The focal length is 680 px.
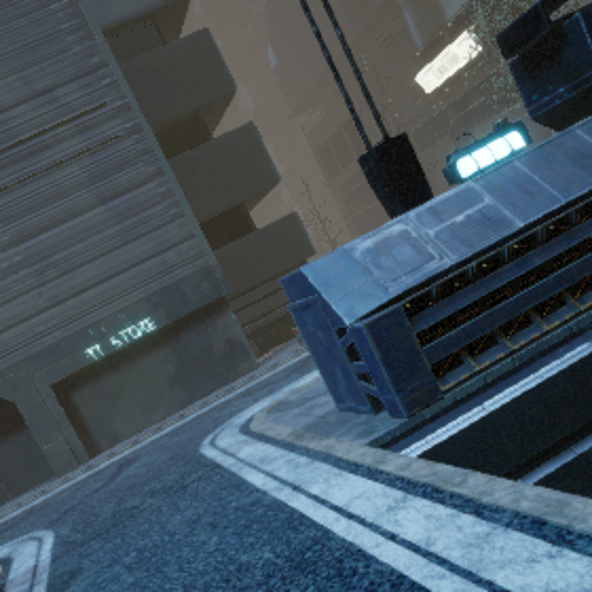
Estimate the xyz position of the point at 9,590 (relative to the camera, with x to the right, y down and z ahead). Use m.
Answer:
(-3.82, 3.92, 8.14)

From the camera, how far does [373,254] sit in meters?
8.14

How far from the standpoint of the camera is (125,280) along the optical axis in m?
17.2

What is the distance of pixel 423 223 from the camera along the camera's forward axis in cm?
843

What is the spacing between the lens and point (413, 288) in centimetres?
785

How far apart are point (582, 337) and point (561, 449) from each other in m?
1.33

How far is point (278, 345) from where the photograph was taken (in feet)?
70.0

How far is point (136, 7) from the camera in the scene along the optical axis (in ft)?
69.9

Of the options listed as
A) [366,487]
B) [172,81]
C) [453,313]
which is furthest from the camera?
[172,81]

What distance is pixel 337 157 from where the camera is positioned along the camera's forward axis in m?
52.2

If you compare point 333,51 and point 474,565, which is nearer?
point 474,565

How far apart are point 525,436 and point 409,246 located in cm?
250

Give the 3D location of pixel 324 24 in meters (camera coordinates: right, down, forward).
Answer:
(1.41, -16.16, 45.76)

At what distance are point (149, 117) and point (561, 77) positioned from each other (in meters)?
12.4

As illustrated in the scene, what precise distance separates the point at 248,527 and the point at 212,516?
1009 millimetres

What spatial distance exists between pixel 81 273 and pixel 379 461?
1232 centimetres

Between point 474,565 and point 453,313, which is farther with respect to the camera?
point 453,313

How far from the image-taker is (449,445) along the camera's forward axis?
719 cm

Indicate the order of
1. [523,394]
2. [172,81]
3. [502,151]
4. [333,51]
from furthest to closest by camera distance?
[333,51] > [172,81] > [502,151] > [523,394]

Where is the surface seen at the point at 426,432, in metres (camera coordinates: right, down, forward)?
(1.39, 1.52, 7.38)

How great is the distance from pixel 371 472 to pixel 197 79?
17.6 metres

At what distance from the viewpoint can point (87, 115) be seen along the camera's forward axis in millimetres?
17452

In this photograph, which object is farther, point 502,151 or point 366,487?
point 502,151
